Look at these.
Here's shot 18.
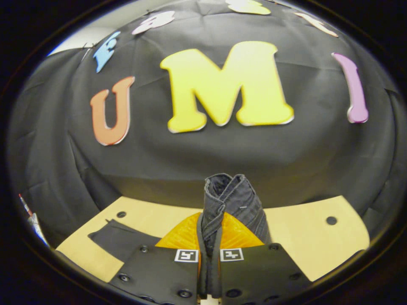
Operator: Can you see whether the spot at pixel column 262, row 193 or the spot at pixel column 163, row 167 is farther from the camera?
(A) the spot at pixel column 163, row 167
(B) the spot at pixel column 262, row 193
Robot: A
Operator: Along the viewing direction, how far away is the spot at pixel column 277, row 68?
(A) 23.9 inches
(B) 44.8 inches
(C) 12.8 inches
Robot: C
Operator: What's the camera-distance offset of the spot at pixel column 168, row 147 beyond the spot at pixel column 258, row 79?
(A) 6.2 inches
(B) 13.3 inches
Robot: A
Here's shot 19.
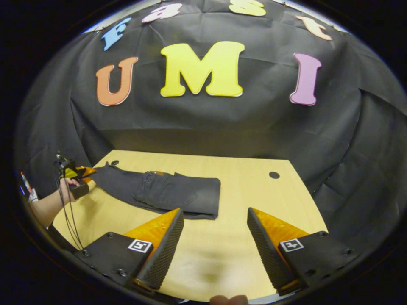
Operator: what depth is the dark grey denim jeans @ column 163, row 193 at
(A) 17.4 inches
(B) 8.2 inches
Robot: A
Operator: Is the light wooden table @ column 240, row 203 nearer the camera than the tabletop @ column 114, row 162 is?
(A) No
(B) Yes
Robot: B
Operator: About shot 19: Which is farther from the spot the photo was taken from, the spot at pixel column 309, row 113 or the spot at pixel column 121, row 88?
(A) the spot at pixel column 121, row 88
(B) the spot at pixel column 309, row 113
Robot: A
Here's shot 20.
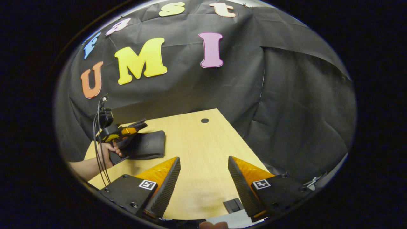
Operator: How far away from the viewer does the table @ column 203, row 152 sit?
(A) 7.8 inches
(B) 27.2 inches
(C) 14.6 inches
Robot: C
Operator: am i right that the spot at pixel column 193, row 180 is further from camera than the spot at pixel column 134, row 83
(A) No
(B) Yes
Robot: A
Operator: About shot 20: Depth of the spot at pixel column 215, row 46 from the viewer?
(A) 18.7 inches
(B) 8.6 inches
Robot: A
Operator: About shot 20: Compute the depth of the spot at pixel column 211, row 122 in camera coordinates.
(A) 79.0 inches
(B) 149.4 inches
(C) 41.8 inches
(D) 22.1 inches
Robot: D
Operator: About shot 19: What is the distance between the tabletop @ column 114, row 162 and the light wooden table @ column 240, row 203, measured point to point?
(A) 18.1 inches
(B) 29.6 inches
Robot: B
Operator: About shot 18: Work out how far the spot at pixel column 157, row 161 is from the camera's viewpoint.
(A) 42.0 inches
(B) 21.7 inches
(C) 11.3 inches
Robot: B
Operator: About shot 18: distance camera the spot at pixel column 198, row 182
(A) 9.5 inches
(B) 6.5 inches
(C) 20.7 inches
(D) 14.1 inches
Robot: C
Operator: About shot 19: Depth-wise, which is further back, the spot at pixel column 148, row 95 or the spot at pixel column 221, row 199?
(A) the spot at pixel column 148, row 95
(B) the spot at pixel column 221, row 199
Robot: A
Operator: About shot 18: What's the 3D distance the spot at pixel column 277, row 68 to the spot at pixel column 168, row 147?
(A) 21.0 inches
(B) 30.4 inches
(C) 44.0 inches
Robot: A
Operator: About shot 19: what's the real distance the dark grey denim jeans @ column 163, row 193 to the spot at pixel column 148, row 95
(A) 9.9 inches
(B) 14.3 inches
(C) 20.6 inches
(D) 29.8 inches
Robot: C
